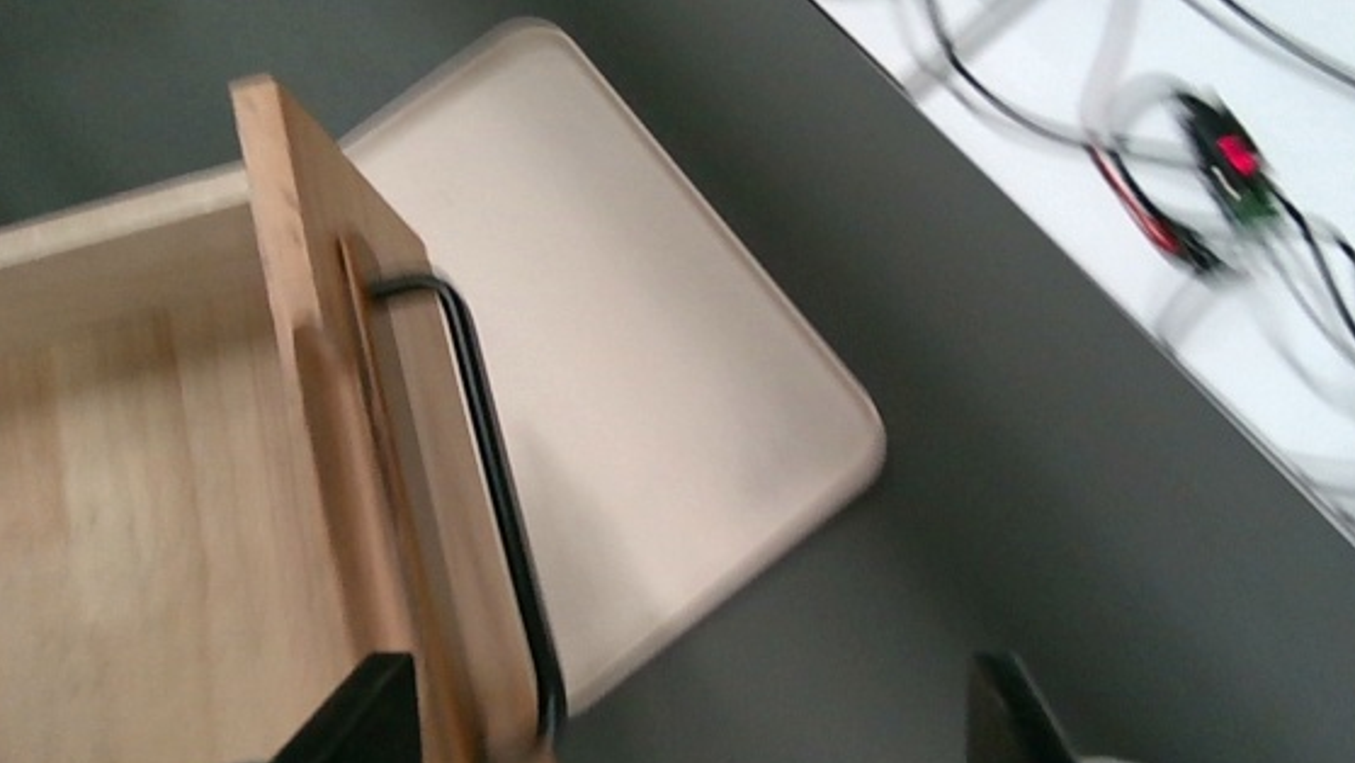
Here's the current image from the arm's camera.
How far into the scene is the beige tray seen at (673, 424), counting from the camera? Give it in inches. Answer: approx. 22.7 inches
